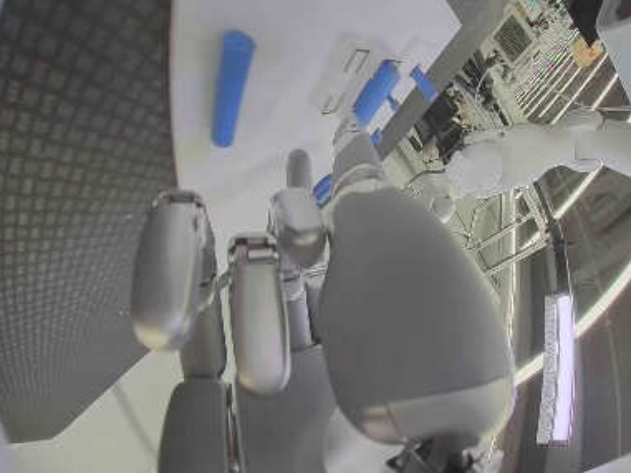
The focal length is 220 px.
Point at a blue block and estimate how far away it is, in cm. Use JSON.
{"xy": [236, 47], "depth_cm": 7.0}
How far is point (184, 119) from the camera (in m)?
0.089
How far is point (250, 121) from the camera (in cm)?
13.2
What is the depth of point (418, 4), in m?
0.158
